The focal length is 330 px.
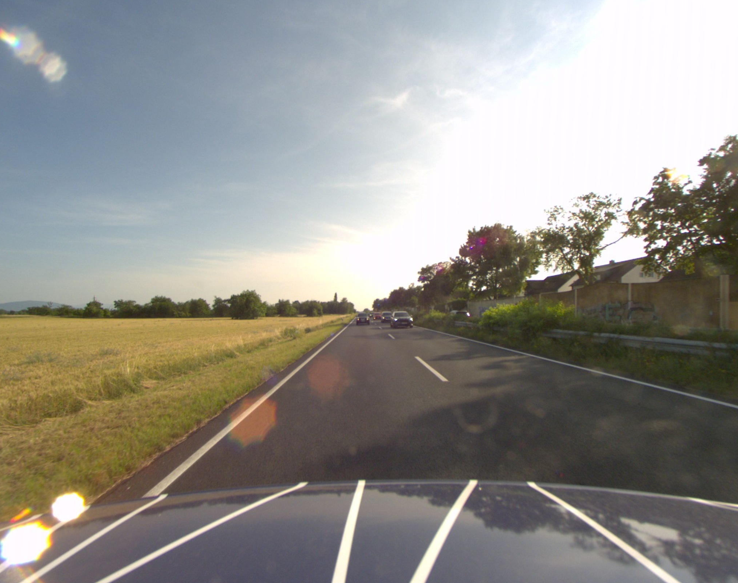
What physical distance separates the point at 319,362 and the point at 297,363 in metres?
0.75

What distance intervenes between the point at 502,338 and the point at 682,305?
13358mm

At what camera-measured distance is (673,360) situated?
24.5ft

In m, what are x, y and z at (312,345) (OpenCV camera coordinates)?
(-2.78, 2.69, 16.00)

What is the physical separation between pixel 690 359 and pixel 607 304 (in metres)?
22.9

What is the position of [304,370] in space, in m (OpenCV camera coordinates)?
(-1.94, 2.38, 9.70)

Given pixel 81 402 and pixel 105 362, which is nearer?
pixel 81 402

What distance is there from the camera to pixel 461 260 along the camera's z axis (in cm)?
6209

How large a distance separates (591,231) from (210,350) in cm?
3451

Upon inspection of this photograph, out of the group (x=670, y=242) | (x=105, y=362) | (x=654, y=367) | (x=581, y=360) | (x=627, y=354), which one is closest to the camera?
(x=654, y=367)

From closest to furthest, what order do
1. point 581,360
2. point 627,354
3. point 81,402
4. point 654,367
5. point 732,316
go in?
point 654,367 < point 81,402 < point 627,354 < point 581,360 < point 732,316

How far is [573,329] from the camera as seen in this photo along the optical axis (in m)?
11.2

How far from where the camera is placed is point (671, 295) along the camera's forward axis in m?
21.2

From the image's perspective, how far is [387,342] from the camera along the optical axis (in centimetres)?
1791

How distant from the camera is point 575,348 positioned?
10.7 m

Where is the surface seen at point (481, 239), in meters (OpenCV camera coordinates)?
(19.71, -8.91, 59.55)

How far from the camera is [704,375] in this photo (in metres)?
6.39

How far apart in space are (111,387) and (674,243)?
109ft

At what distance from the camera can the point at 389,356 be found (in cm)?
1210

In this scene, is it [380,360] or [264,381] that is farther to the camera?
[380,360]

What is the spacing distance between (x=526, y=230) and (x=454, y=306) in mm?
19714

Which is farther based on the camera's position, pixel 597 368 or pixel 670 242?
pixel 670 242

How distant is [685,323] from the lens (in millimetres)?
20100
